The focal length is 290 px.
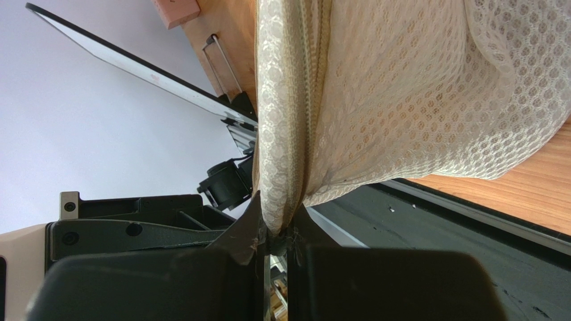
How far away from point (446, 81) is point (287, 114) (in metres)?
0.09

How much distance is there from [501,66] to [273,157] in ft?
0.36

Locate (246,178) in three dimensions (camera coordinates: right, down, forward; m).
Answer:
(-0.070, 0.036, 0.569)

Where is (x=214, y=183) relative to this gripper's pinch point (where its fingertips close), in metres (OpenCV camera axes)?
(-0.124, 0.027, 0.387)

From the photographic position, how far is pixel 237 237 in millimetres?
81

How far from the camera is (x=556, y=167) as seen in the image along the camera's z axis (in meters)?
0.14

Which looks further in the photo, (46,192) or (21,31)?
(46,192)

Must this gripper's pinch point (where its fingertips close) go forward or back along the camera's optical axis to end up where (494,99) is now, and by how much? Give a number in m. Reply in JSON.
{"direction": "back", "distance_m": 0.021}

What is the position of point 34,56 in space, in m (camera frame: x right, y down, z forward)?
(-0.560, -0.234, 0.645)

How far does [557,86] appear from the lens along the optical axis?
119 millimetres

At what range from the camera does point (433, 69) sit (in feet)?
0.41

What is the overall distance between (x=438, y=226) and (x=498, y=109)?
0.14m

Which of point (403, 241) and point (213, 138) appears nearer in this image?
point (403, 241)

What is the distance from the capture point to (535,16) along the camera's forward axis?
0.11 meters

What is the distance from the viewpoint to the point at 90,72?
69.2cm

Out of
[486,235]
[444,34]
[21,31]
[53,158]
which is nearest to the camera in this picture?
[444,34]

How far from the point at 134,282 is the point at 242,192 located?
0.52m

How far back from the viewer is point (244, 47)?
0.41m

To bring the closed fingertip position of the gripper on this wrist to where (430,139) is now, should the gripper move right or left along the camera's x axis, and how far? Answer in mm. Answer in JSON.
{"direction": "right", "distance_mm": 70}

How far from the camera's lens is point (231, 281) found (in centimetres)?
4.0

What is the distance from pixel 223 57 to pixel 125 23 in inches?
13.90

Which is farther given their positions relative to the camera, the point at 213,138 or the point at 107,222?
the point at 213,138

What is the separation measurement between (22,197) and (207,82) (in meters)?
0.54

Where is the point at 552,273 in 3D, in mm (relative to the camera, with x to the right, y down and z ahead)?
(163, 69, 172)

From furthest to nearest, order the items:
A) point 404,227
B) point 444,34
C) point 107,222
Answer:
point 404,227 → point 107,222 → point 444,34

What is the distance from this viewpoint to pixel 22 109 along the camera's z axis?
658 mm

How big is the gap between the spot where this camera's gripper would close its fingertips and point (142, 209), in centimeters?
11.6
